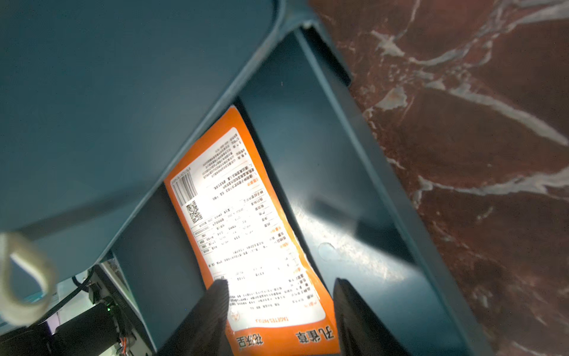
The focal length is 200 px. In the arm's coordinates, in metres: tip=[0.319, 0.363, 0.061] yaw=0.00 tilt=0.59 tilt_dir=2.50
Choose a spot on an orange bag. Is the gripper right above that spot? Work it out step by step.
Orange bag: pixel (246, 246)
Going straight down, the gripper lands at: (310, 251)
Offset right in the picture ≈ -0.049 m
Offset up in the picture ≈ -0.006 m (measured parallel to the ground, though from here the point appears above the landing spot)
Picture right, in the arm's axes = (cos(yaw), sin(yaw)) = (cos(0.00), sin(0.00)) = (1.000, 0.000)
Picture up, in the arm's axes = (-sin(yaw), cos(yaw)) = (0.000, 1.000)
Move = offset right × picture right + offset up × picture up = -0.049 × (1.000, 0.000) + (-0.006) × (0.000, 1.000) = (-0.049, -0.006) m
Target = tip + move = (0.319, 0.363) + (-0.049, -0.006) = (0.270, 0.357) m
Distance to move = √((-0.049)² + (-0.006)²) = 0.049 m
Lined up (within 0.02 m)? 0.049 ≥ 0.02, so no
